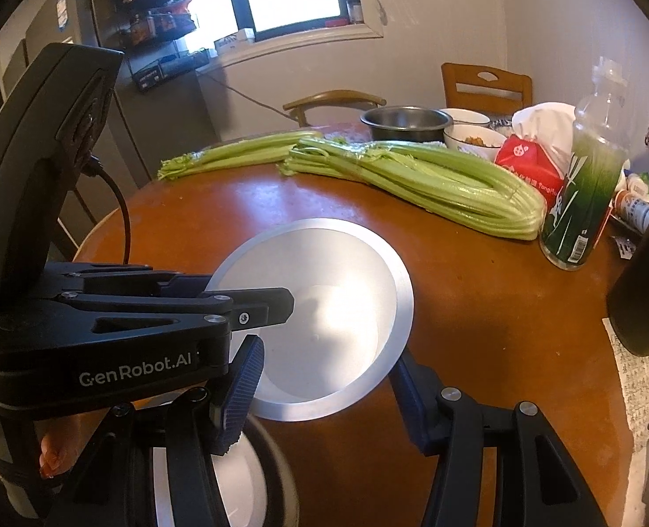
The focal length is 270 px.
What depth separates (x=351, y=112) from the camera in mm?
1160

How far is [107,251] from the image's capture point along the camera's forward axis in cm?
40.3

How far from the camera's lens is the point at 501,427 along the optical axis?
58mm

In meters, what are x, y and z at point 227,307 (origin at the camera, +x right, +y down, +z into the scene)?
(-0.035, 0.016, 0.093)

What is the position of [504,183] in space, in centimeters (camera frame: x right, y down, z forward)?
(19.4, -8.8, 23.6)

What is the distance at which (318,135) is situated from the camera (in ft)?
1.482

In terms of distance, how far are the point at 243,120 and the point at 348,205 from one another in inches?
48.07

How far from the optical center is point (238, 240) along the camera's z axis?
0.340 metres

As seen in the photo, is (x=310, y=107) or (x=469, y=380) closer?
(x=469, y=380)

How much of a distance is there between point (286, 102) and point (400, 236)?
120.4 centimetres

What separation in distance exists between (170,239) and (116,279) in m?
0.306

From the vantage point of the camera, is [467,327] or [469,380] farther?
[467,327]

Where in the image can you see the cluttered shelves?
[155,13]

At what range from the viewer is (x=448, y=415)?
6.7cm

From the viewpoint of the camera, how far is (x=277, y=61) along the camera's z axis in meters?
1.015

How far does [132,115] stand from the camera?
0.715m

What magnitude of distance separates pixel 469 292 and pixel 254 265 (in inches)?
7.59
